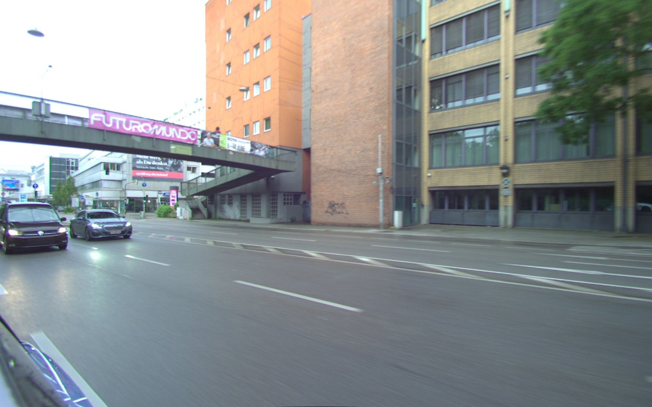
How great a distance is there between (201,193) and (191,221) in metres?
5.46

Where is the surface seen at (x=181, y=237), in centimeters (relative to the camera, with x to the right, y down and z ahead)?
(-727, 177, 1768)

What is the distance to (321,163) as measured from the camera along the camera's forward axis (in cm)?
2713

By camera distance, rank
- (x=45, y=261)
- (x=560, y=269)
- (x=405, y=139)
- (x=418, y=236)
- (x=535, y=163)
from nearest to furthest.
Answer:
(x=560, y=269) → (x=45, y=261) → (x=418, y=236) → (x=535, y=163) → (x=405, y=139)

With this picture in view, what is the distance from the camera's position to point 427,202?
85.5 ft

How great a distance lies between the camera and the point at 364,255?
32.8 ft

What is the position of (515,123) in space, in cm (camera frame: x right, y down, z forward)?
(1286, -504, 2238)

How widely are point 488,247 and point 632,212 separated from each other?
39.0ft

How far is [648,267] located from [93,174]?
92.9m

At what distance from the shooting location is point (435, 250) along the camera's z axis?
457 inches

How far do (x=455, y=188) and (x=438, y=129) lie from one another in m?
4.57

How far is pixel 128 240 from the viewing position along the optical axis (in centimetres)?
1605

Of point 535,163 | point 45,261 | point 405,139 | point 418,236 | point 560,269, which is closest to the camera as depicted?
point 560,269

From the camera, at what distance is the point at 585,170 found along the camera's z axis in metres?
19.6

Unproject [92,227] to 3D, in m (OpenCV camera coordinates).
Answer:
(-11.02, 1.17, 16.33)

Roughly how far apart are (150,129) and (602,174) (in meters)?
25.6

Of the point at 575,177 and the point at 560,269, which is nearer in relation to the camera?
the point at 560,269

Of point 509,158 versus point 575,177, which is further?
point 509,158

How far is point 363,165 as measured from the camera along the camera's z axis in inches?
962

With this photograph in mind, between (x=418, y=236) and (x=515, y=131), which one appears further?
(x=515, y=131)

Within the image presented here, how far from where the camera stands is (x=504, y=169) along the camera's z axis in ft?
71.8

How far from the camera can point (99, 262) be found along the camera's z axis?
374 inches

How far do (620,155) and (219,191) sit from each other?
1333 inches
